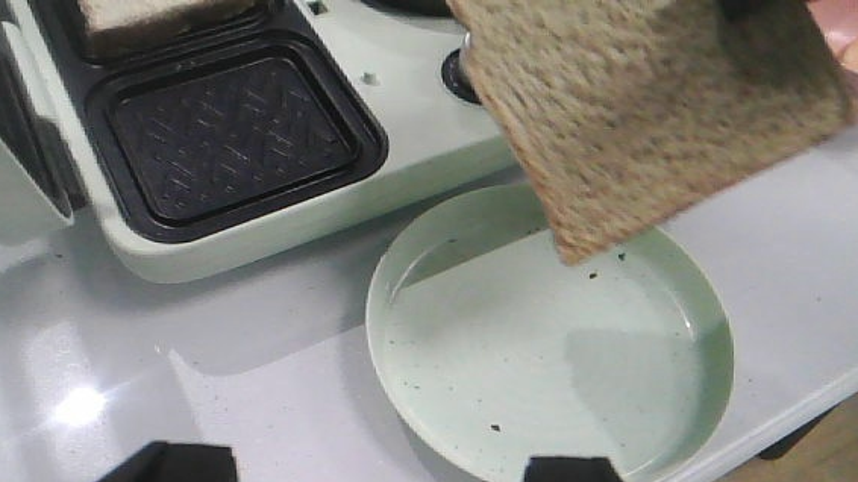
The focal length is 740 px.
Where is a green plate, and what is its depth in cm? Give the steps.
Position in the image: (511, 355)
Edges: (371, 286), (724, 409)
Size in the image = √((724 − 371)² + (409 − 286)²) = 374 px
Physical size ≈ 18.3 cm
Distance = focal length × physical size ÷ size in the image = 740 × 18.3 ÷ 374 = 36.2 cm
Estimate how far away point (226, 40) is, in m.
0.423
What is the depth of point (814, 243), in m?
0.440
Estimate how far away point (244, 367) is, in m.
0.381
